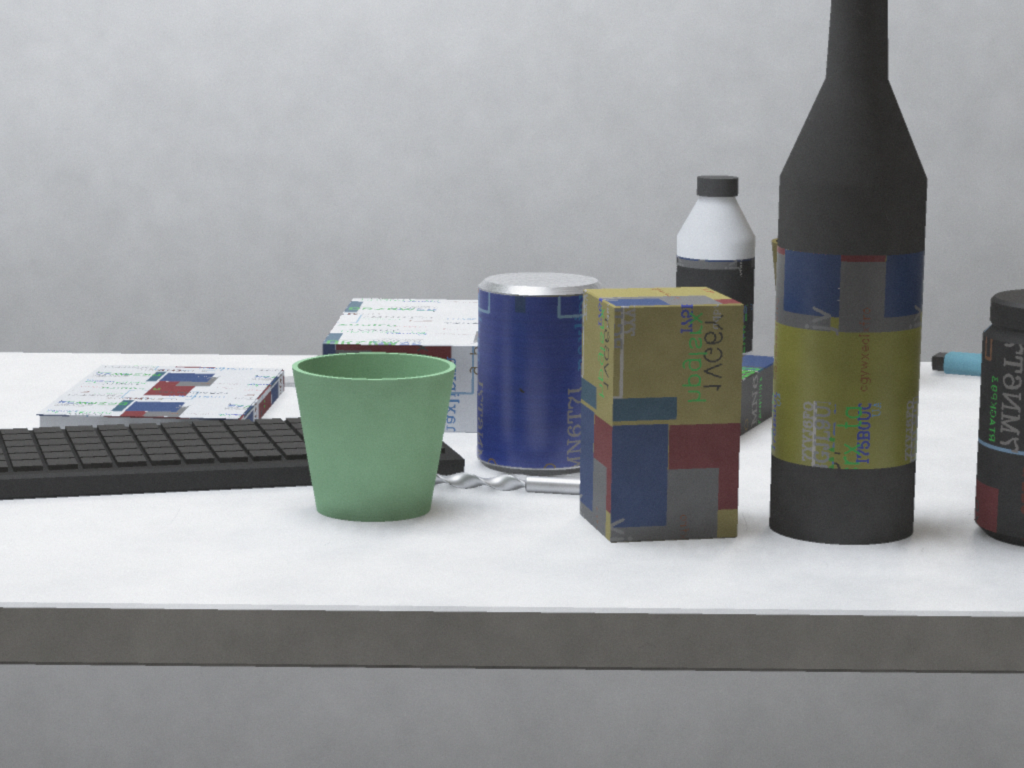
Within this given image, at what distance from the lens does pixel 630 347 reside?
1260 mm

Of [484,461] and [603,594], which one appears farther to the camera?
[484,461]

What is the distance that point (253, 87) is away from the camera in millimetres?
2146

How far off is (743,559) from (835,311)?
5.29 inches

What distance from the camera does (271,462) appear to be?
55.02 inches

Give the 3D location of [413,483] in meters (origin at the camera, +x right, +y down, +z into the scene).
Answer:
(-0.052, 0.053, 1.319)

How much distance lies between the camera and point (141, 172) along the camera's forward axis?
2.16m

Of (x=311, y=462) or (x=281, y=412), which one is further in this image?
(x=281, y=412)

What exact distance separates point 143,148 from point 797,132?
0.57m

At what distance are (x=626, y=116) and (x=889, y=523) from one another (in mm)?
927

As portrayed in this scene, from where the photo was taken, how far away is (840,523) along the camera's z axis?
1.28 m

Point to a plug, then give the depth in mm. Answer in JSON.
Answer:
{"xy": [957, 363], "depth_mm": 1791}

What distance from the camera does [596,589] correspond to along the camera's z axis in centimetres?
118.4

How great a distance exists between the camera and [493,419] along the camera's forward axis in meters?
1.44

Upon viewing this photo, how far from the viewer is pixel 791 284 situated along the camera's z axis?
127.3 cm

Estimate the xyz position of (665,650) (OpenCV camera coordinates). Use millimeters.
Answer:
(71, 124, 1153)

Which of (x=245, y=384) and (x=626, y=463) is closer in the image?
(x=626, y=463)

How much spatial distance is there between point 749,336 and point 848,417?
0.53m
